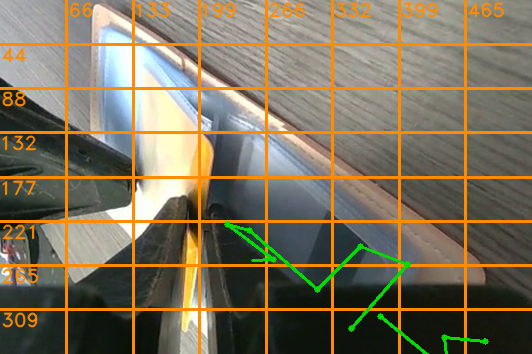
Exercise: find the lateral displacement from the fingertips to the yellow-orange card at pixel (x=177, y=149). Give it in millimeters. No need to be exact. Left: 6 mm
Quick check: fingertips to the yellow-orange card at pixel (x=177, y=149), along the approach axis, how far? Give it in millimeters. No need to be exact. 22 mm
